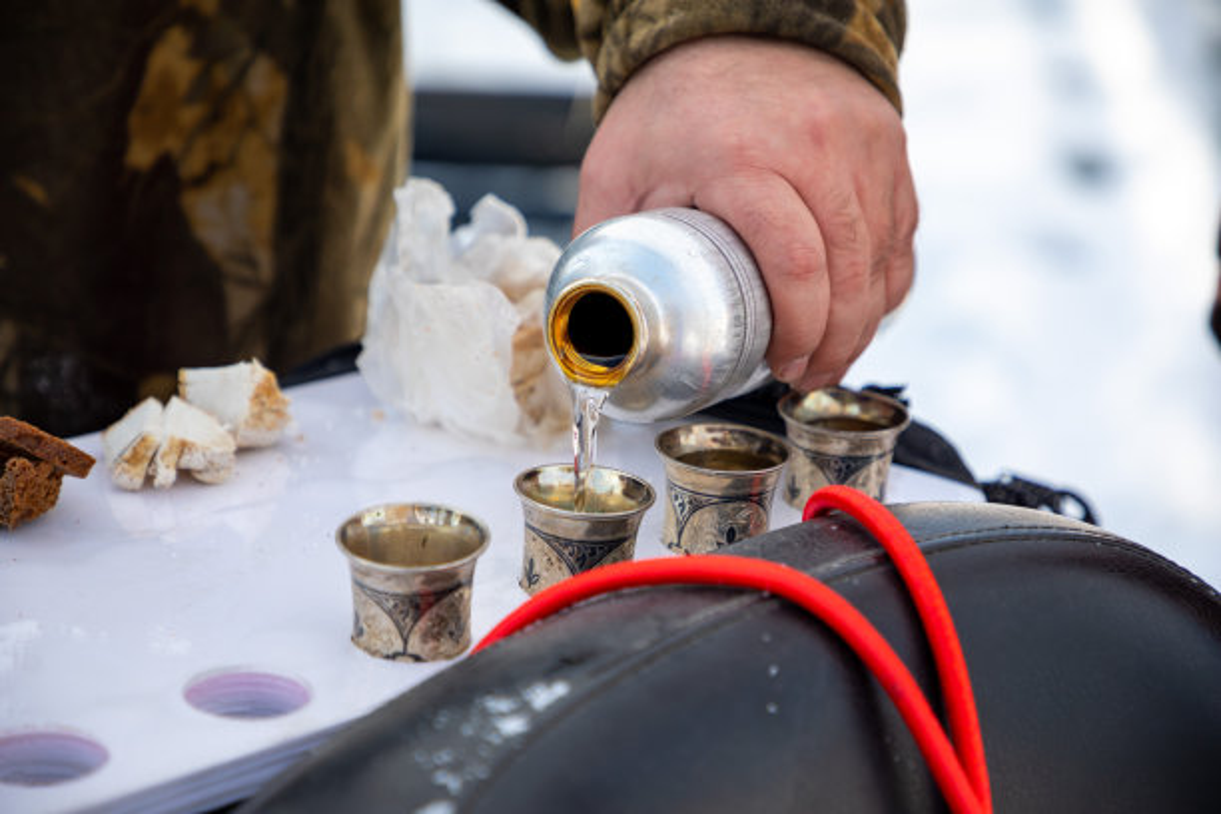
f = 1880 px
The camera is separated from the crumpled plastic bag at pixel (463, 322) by seventy-one centimetres.
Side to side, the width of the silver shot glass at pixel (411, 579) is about five centimetres.
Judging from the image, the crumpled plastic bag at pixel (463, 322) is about ten centimetres long.
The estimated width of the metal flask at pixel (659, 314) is seven centimetres.
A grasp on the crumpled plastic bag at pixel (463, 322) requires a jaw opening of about seven centimetres.
